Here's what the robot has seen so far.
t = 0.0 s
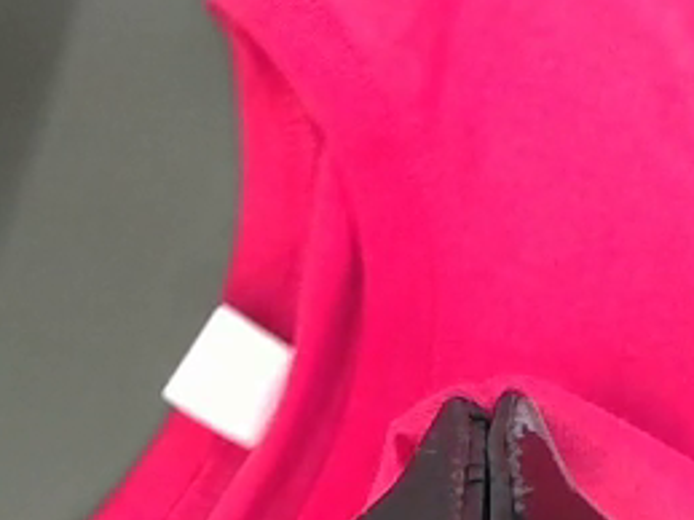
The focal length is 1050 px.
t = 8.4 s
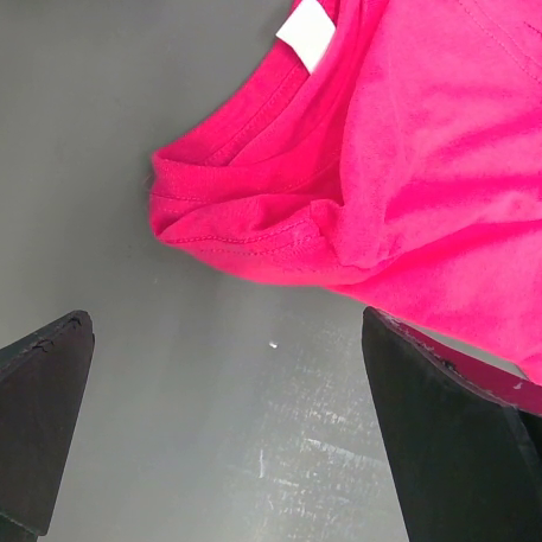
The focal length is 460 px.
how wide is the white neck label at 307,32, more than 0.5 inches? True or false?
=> True
